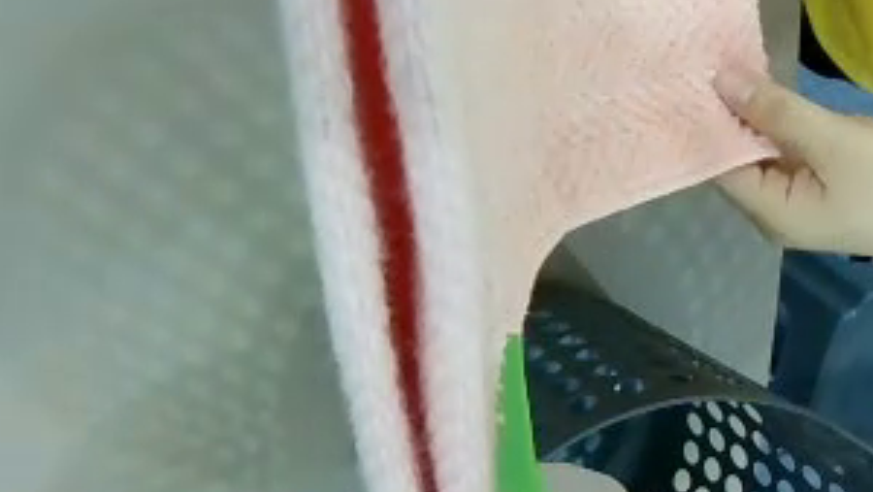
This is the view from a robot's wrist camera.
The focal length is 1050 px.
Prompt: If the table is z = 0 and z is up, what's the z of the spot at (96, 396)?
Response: 0.0 cm

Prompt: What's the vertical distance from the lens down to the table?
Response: 50.7 cm

